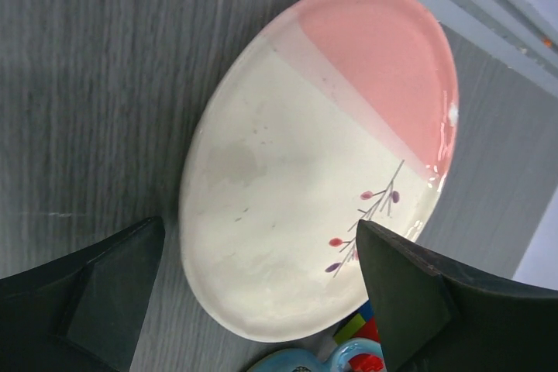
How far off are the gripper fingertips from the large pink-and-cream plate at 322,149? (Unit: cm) I estimate 6.1 centimetres.
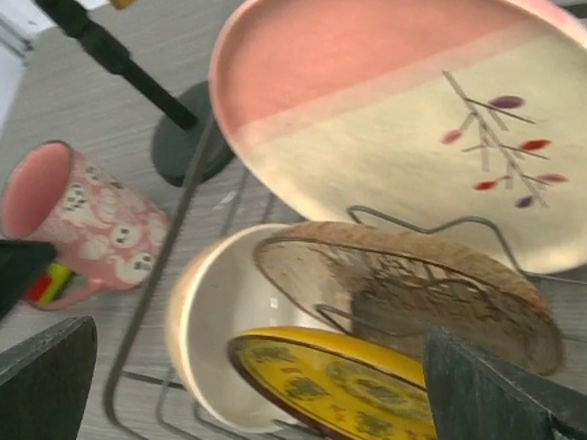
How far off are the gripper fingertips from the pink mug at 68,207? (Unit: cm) I estimate 31.6 centimetres.
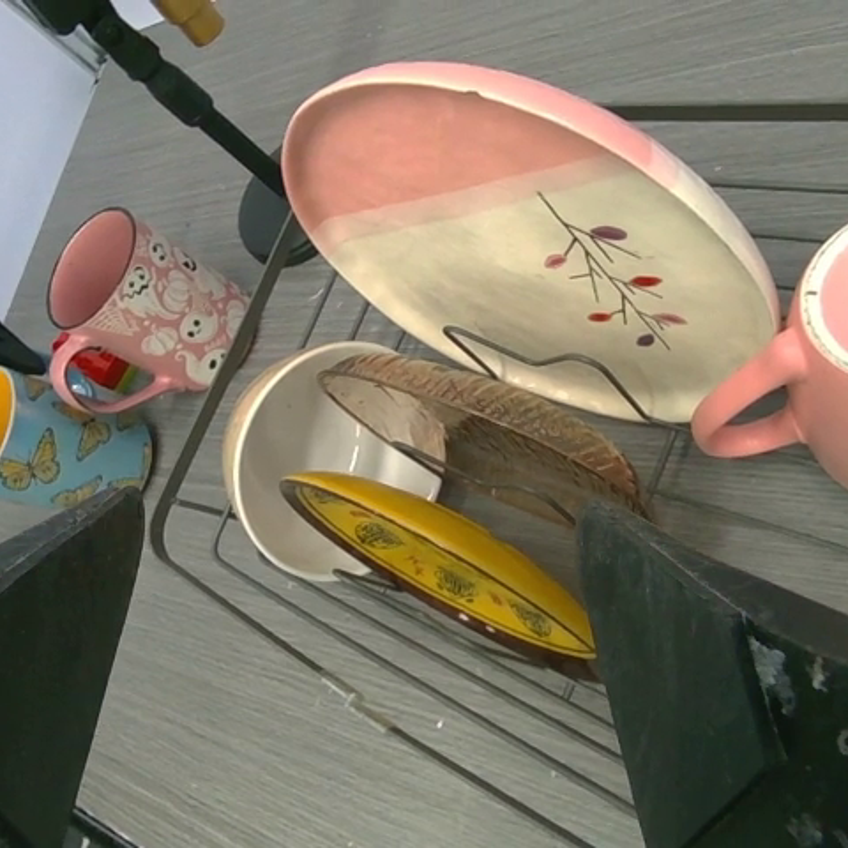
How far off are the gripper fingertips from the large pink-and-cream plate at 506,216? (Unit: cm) I estimate 16.8 centimetres.
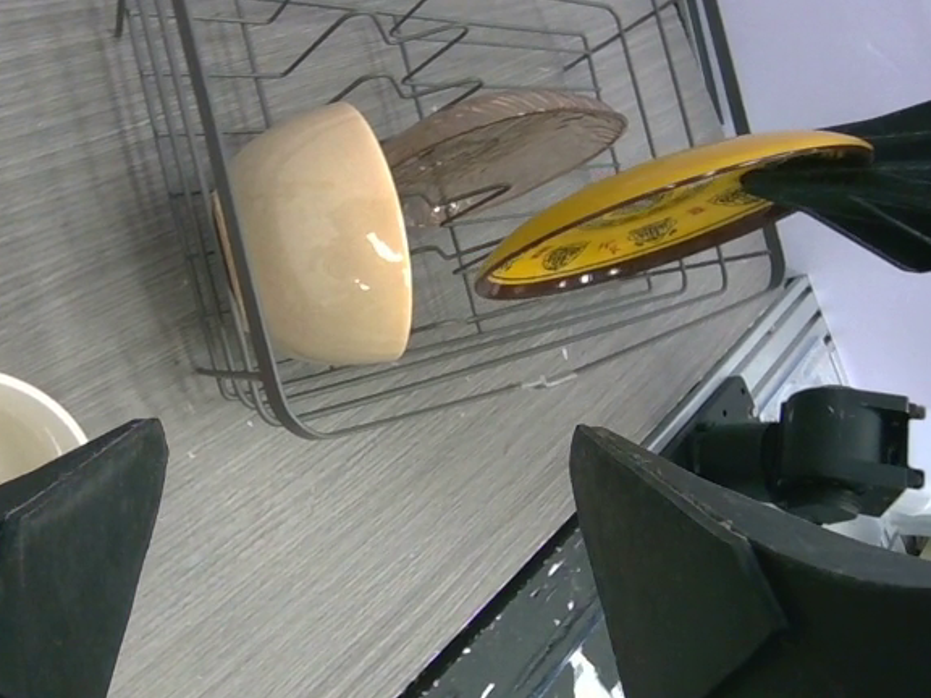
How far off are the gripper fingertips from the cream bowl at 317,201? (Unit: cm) I estimate 13.1 centimetres.
